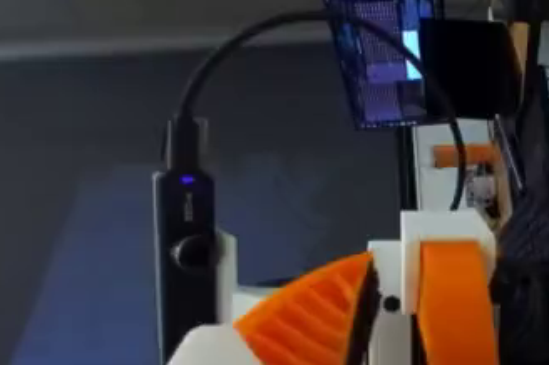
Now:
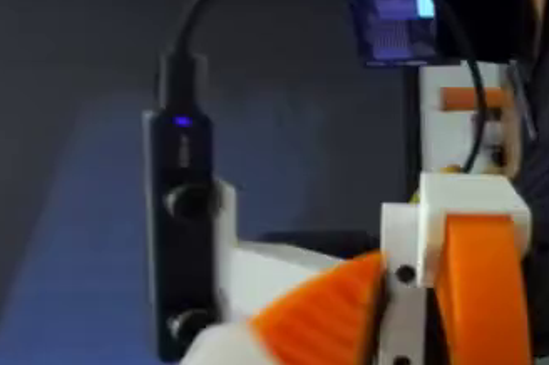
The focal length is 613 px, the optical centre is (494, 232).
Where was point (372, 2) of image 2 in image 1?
[362, 67]
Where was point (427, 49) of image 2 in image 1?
[417, 109]
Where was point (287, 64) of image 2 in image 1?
[282, 131]
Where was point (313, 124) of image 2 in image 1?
[309, 187]
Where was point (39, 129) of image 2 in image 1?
[40, 205]
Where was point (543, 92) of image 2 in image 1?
[527, 144]
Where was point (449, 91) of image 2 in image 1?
[440, 148]
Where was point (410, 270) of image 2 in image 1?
[396, 300]
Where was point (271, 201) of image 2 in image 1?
[269, 264]
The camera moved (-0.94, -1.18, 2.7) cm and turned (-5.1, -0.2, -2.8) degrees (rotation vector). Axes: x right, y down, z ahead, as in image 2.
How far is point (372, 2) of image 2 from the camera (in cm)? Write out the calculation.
In image 1: (362, 67)
Lens distortion: small
Corrected for the turn = (362, 67) rotated by (5.1, 0.2, 2.8) degrees = (370, 1)
Shift in x = 370 - 372 = -2 px, too small to triangulate
Estimated depth: about 180.0 cm
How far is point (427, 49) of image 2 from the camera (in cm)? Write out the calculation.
In image 1: (417, 109)
Lens distortion: small
Corrected for the turn = (417, 109) rotated by (5.1, 0.2, 2.8) degrees = (425, 47)
Shift in x = 425 - 427 = -2 px, too small to triangulate
Estimated depth: about 195.9 cm
